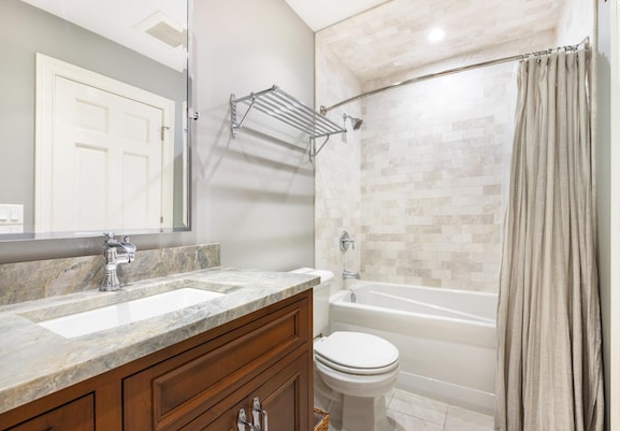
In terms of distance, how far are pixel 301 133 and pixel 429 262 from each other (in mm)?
1578

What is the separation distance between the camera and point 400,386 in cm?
199

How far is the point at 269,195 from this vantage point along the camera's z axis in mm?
1782

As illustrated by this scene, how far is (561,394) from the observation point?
1.40 m

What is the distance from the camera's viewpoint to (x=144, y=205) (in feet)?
3.72

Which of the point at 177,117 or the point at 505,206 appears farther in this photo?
the point at 505,206

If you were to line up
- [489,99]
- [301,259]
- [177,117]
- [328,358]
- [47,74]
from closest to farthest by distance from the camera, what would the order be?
[47,74]
[177,117]
[328,358]
[301,259]
[489,99]

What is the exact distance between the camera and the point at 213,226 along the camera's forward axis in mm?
1405

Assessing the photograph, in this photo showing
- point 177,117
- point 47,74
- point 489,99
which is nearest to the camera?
point 47,74

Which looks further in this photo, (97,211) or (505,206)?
(505,206)

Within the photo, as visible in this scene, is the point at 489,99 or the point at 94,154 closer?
the point at 94,154

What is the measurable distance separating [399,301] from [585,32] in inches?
81.8

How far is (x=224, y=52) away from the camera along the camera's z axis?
59.0 inches

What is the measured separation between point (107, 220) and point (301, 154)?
52.3 inches

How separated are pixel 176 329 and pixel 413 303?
2344 mm

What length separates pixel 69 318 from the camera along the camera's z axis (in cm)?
78

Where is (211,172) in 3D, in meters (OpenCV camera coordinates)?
(-0.47, -0.20, 1.40)

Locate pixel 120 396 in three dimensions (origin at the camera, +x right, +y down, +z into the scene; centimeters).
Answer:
(-33, 31, 50)

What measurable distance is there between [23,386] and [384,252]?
2695 millimetres

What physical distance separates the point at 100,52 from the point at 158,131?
0.99 feet

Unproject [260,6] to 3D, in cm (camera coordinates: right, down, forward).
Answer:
(-29, -120, 175)

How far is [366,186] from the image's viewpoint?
2973 mm

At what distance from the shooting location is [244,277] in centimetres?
113
